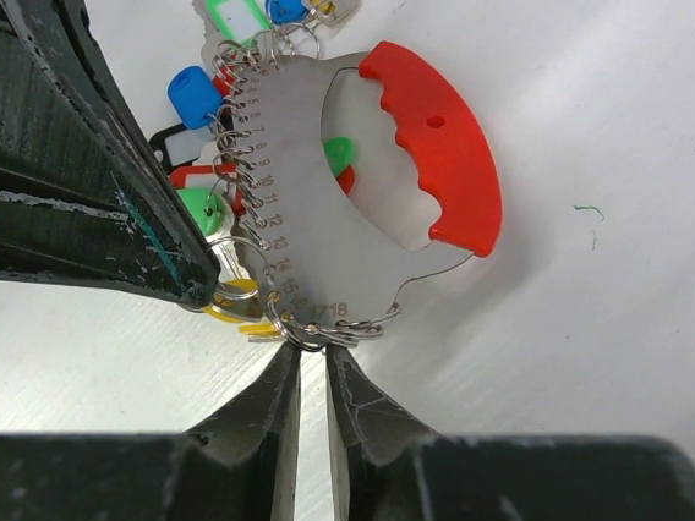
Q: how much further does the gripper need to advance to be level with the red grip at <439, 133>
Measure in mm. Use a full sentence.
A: Along where the gripper points, the separation between its tips and the red grip at <439, 133> is 71 millimetres.
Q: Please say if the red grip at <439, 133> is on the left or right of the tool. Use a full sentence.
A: The lateral correction needed for the red grip at <439, 133> is to the right.
